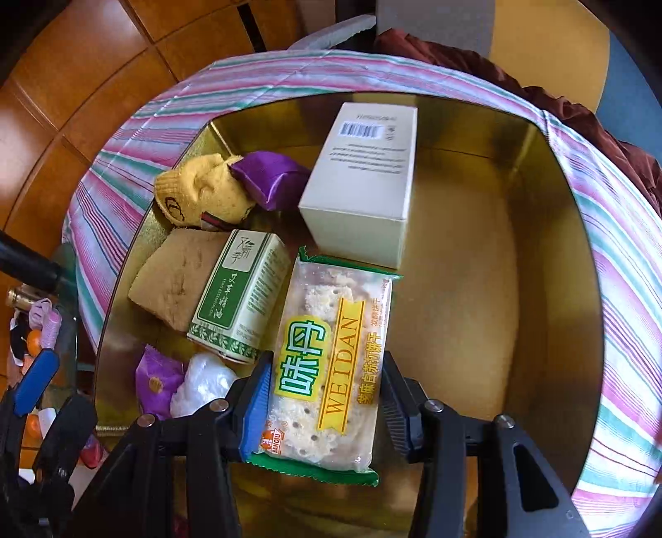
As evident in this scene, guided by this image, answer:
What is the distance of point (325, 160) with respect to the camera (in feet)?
0.398

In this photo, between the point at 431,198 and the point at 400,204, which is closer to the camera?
the point at 400,204

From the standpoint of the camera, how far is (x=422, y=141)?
170 millimetres

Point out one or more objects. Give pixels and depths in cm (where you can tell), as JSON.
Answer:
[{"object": "white box", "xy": [364, 181], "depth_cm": 11.2}, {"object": "yellow knitted cloth", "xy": [199, 194], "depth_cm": 14.7}, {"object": "purple snack packet", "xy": [269, 177], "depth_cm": 13.4}, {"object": "open gold tin", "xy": [455, 248], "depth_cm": 14.5}, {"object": "green box", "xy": [240, 293], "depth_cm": 12.5}, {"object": "clear cracker packet", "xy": [331, 364]}]

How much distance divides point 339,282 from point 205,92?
47.6 cm

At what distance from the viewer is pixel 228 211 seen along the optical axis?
15.7cm

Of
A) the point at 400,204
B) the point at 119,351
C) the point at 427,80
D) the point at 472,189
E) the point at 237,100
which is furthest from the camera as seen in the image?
the point at 237,100

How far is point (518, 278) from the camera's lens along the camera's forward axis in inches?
5.08

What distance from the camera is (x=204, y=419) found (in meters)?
0.067

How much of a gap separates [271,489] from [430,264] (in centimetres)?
17.0

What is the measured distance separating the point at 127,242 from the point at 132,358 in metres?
0.155

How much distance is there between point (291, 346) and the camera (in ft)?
0.358

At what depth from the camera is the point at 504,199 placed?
0.148m

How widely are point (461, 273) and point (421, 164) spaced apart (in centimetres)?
9.2

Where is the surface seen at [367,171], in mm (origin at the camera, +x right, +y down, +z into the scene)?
(20, -57, 114)

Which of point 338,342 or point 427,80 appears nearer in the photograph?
point 338,342

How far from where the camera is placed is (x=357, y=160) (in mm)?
118

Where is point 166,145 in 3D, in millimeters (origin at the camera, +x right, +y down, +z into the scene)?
(-238, -213, 280)
